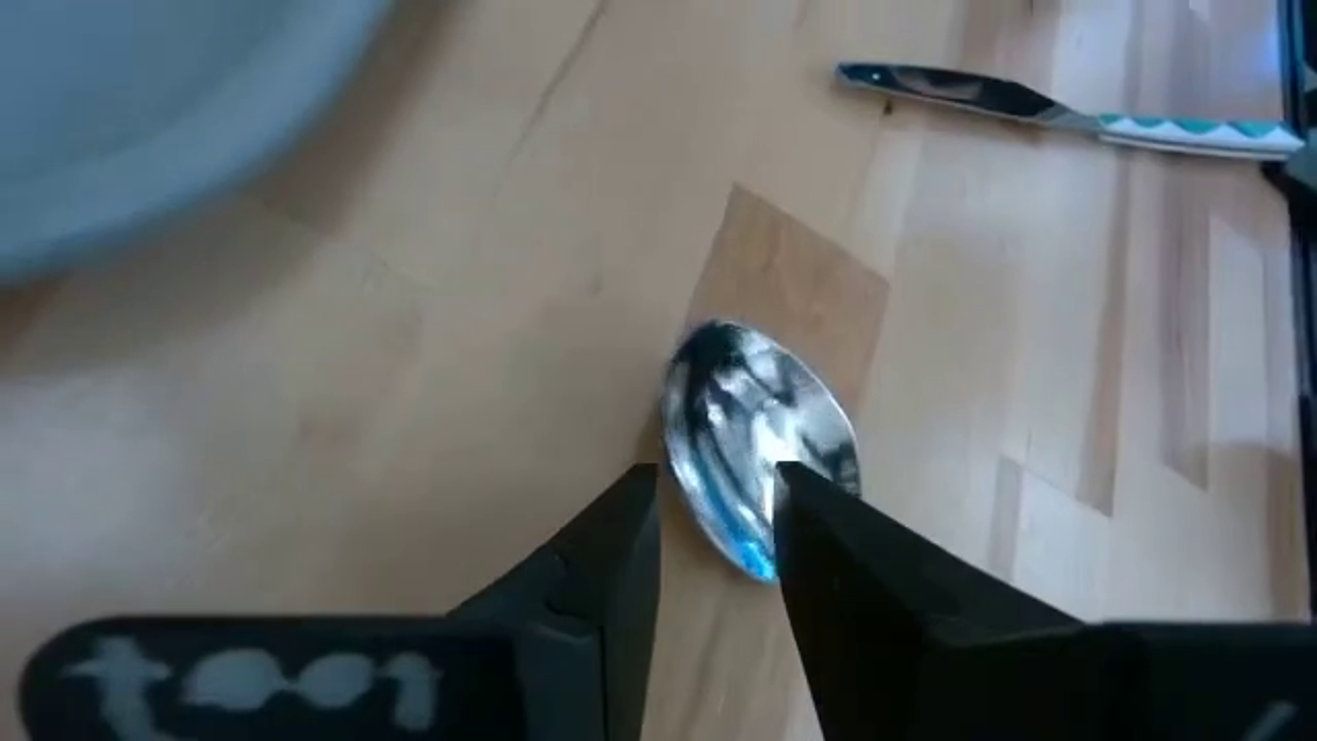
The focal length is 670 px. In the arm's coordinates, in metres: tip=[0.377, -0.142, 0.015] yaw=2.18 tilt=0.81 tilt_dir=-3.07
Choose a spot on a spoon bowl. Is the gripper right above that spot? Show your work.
Spoon bowl: pixel (758, 429)
Spot straight below the gripper: (696, 500)
Error right in the picture ≈ 0.013 m
Error up in the picture ≈ 0.014 m
Picture right, in the arm's axes = (cos(yaw), sin(yaw)) = (cos(2.18), sin(2.18)) = (-0.572, 0.820)
Picture up, in the arm's axes = (-sin(yaw), cos(yaw)) = (-0.820, -0.572)
Move = error right × picture right + error up × picture up = 0.013 × (-0.572, 0.820) + 0.014 × (-0.820, -0.572) = (-0.019, 0.003) m
New position = tip + move = (0.377, -0.142) + (-0.019, 0.003) = (0.358, -0.139) m
Distance to move = √((-0.019)² + 0.003²) = 0.019 m
Lined up (within 0.02 m)? 0.019 < 0.02, so yes
